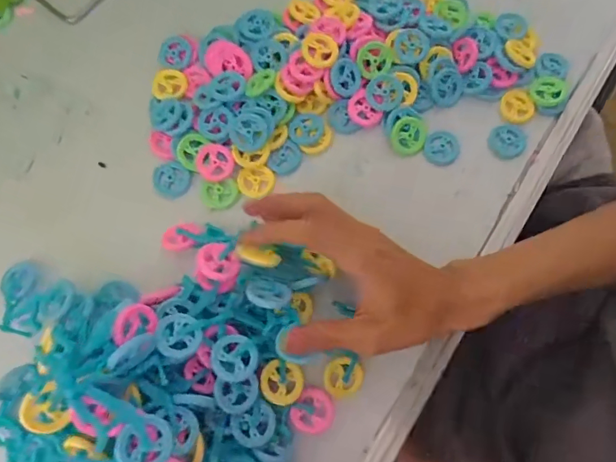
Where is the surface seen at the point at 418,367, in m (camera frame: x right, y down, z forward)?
(0.084, 0.104, 0.337)

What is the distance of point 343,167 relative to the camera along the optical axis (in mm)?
369

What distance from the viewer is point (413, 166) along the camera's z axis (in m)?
0.370

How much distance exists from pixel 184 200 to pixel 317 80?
0.145 m

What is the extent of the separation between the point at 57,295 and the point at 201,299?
0.101 metres

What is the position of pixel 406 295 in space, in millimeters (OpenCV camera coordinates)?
(62, 41, 281)

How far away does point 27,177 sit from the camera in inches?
14.28

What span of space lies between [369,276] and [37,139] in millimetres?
298

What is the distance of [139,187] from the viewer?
1.172 feet

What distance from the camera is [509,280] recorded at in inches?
11.77

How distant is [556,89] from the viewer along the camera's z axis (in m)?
0.379

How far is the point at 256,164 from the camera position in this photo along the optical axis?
356 millimetres

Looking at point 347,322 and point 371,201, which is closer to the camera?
point 347,322

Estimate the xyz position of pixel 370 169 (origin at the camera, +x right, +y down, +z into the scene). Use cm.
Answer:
(5.2, -5.1, 37.0)

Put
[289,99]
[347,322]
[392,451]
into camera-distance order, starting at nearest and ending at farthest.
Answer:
[347,322] → [392,451] → [289,99]

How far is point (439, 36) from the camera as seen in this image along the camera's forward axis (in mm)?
373

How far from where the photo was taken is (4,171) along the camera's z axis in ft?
1.184

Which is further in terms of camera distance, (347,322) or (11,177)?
(11,177)

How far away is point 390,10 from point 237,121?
0.167m

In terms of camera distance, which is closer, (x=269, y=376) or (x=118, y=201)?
(x=269, y=376)

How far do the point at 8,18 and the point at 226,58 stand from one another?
203 mm

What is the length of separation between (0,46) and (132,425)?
34.3 cm

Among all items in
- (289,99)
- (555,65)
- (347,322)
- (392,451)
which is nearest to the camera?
(347,322)
